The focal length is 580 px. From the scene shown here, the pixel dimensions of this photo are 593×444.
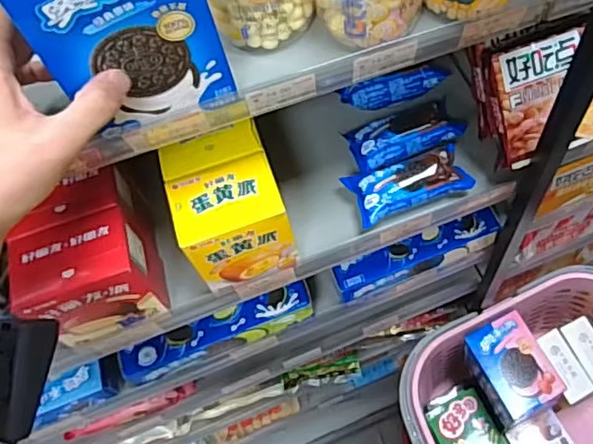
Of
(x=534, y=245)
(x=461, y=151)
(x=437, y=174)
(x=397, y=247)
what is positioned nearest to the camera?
(x=437, y=174)

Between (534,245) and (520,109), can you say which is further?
(534,245)

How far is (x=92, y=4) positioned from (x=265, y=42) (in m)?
0.14

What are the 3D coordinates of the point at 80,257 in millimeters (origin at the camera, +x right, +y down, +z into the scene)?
(-162, 25, 487)

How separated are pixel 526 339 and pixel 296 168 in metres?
0.49

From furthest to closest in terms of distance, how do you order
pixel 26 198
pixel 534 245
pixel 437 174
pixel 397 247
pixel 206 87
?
pixel 534 245 > pixel 397 247 > pixel 437 174 > pixel 206 87 > pixel 26 198

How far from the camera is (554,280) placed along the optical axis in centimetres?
91.1

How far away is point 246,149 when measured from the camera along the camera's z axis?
1.686 feet

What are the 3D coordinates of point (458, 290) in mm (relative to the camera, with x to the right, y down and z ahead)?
(254, 106, 887)

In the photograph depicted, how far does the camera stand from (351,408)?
143.5cm

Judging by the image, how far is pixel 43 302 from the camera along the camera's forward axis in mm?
487

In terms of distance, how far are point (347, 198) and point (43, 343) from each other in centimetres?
30.2

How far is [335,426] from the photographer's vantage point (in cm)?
144.1

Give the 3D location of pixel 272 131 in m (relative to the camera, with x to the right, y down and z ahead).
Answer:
(-0.024, -0.098, 0.633)

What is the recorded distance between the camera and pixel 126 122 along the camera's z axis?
0.41 meters

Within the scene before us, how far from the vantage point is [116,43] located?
1.150 ft

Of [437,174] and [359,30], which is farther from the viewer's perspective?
[437,174]

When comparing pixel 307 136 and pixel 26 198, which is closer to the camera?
pixel 26 198

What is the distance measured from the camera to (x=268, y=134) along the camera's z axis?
0.63 meters

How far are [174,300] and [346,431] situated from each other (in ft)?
3.29

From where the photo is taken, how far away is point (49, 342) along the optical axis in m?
0.42

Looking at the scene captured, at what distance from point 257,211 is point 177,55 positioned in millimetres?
158

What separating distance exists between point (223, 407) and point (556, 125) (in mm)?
734
